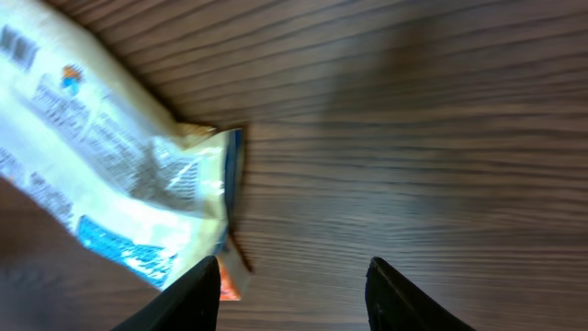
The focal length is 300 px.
**Question:** Tell me how the hand must move, in its own frame, to be at the barcode. Use metres.
**Answer:** left 0.164 meters, then up 0.062 meters, then forward 0.117 meters

**Question:** How far is the crinkled orange-and-white Kleenex tissue pack laterally from where the fingertips are, in metres?
**Answer:** left 0.101 meters

**Question:** Would moving the gripper 0.06 meters in its pointing direction leave it still before the crinkled orange-and-white Kleenex tissue pack? (yes/no)
**Answer:** yes

